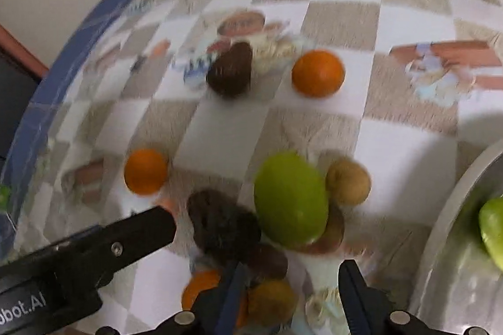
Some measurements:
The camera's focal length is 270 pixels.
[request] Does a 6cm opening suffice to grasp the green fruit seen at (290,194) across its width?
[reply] yes
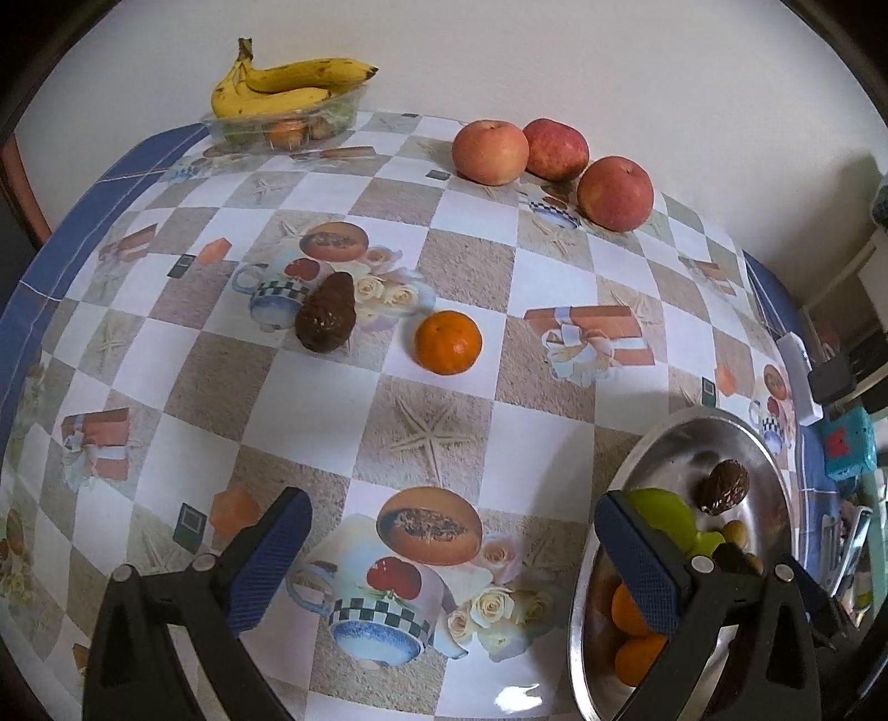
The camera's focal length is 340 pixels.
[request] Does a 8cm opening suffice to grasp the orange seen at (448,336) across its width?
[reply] yes
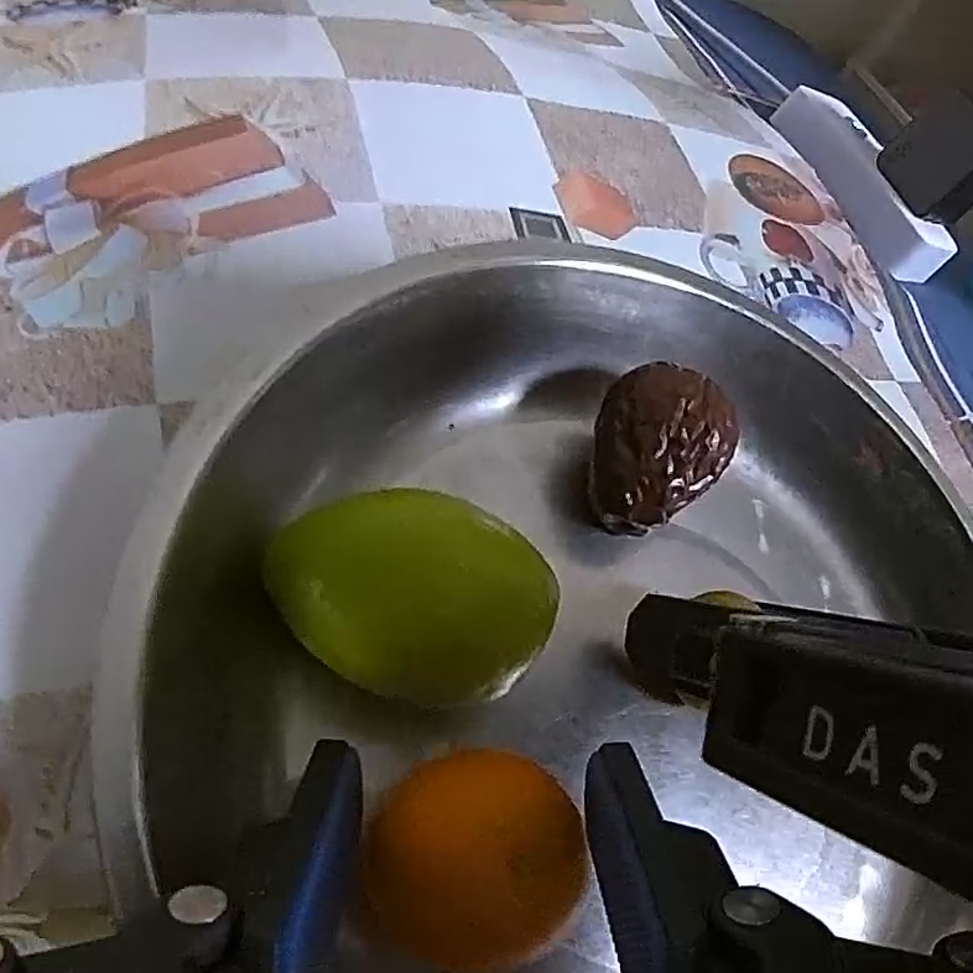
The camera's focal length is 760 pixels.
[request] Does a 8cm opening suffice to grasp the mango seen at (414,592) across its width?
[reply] yes
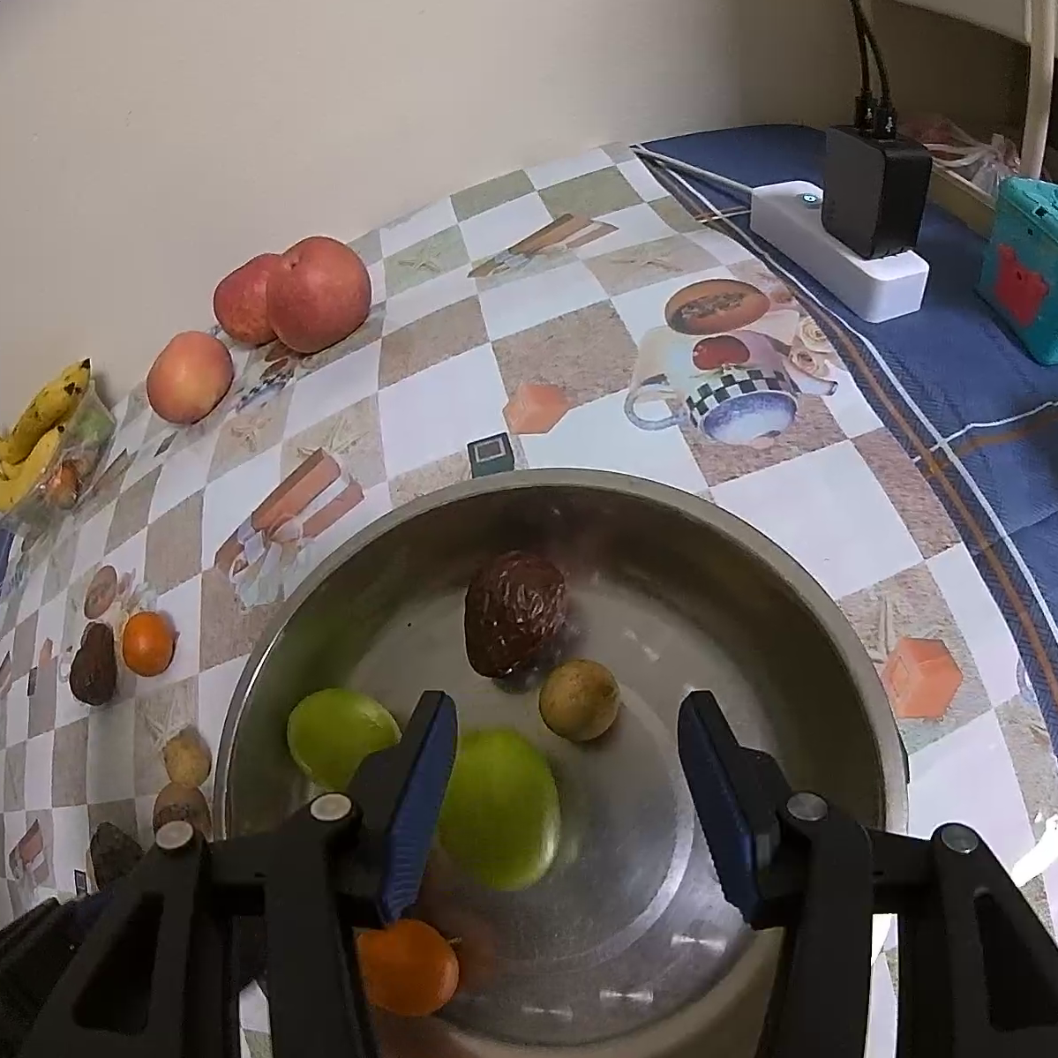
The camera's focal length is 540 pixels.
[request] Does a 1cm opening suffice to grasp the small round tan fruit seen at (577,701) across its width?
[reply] no
